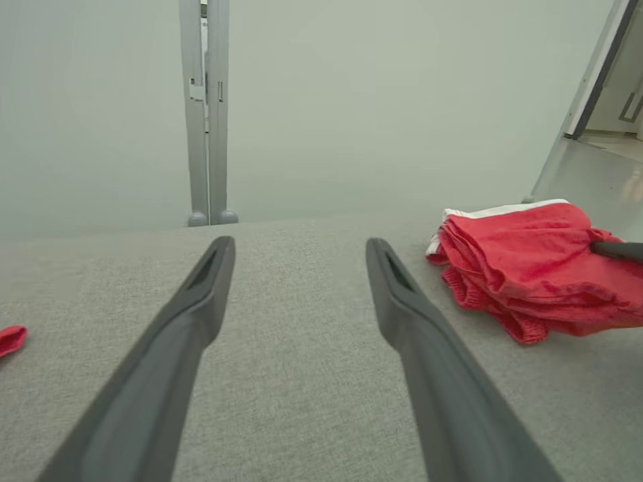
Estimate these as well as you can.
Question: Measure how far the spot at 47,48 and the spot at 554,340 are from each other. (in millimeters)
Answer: approx 742mm

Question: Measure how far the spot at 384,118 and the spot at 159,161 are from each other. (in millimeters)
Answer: approx 489mm

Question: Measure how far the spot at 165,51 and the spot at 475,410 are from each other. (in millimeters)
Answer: approx 641mm

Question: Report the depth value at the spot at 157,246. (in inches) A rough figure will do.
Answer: It's about 13in away.

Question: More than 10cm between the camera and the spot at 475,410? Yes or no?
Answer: no

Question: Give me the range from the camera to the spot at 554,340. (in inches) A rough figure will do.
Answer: The camera is 12in from the spot at 554,340.

